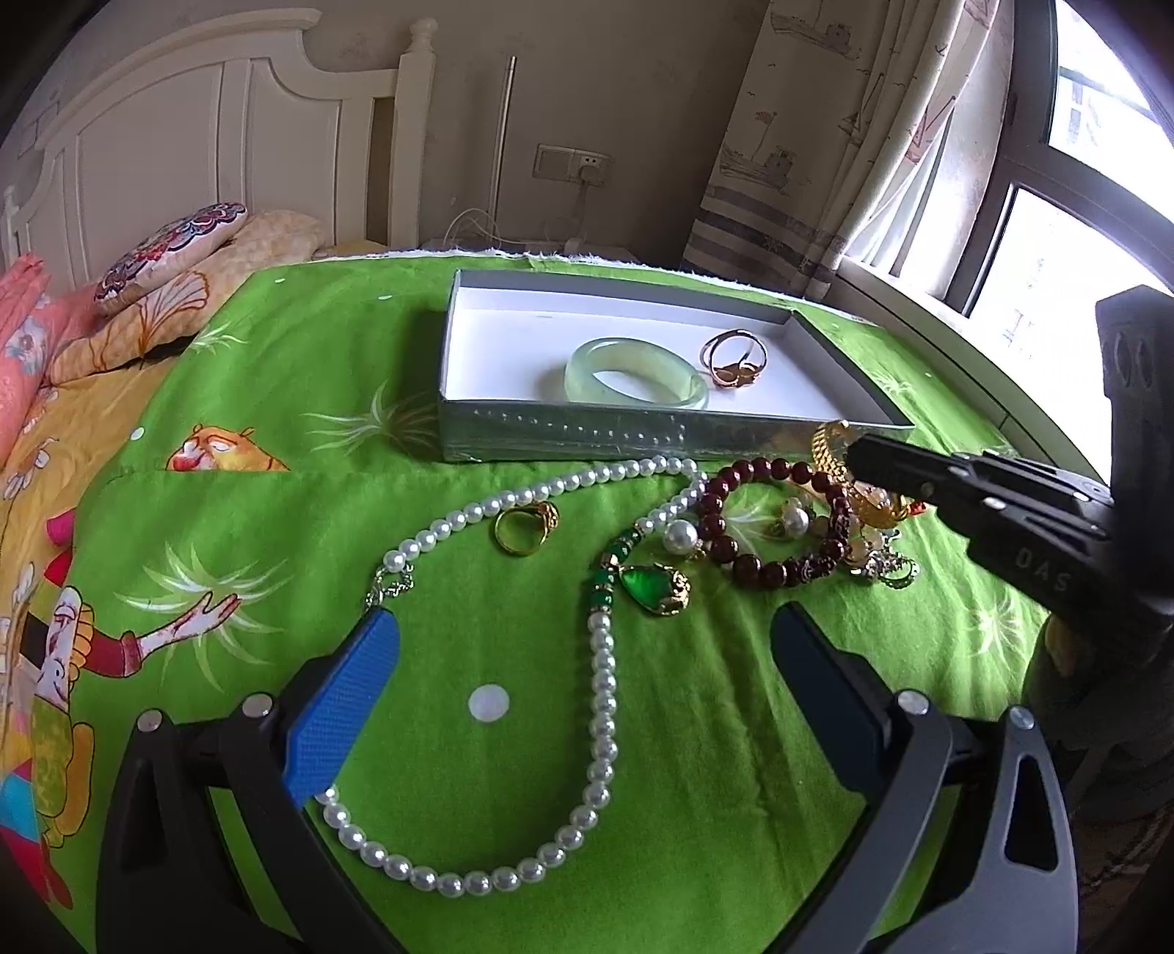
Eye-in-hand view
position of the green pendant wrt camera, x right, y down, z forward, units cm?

2.6, 3.8, 15.8

